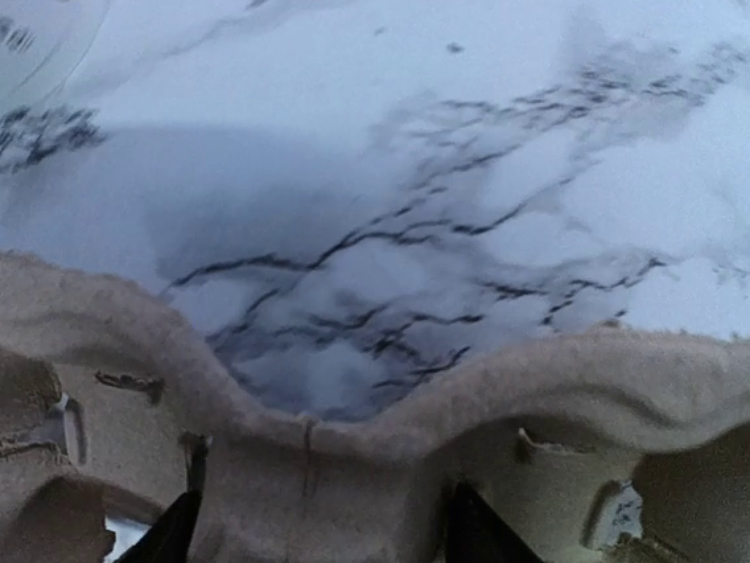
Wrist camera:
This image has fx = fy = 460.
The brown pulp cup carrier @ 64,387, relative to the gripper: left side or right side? Left
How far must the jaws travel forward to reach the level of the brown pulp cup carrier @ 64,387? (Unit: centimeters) About 2.2 centimeters
